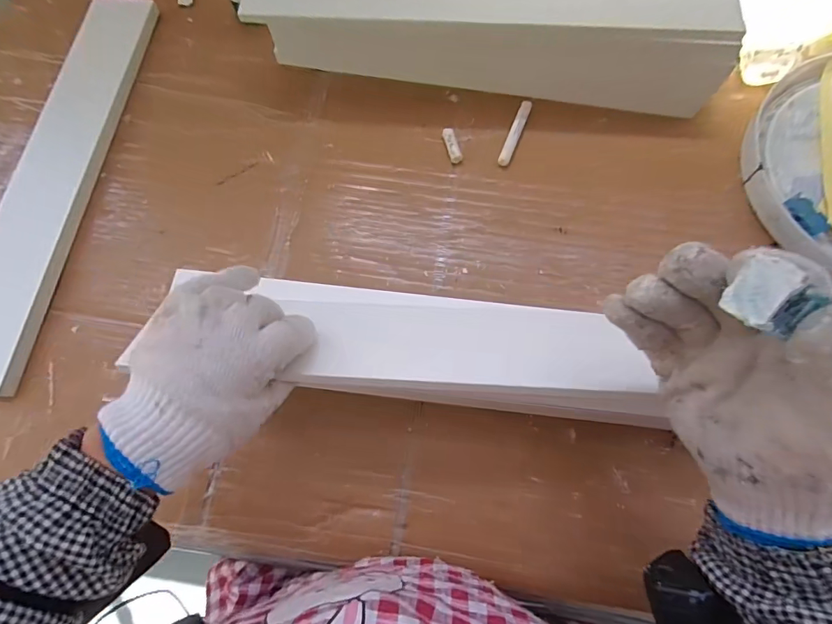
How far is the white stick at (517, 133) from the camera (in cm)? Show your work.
Endpoints: (528, 100), (501, 167)
Physical span ~ 8.5 cm
Span in the image = sqrt((528 - 501)**2 + (167 - 100)**2) = 72 px
Focal length ~ 430 px
Distance from the camera = focal length * physical span / span in the image = 430 * 8.5 / 72 = 50.8 cm
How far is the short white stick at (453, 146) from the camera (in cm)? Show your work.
Endpoints: (446, 127), (458, 164)
Physical span ~ 4.5 cm
Span in the image = sqrt((458 - 446)**2 + (164 - 127)**2) = 39 px
Distance from the camera = focal length * physical span / span in the image = 430 * 4.5 / 39 = 49.6 cm
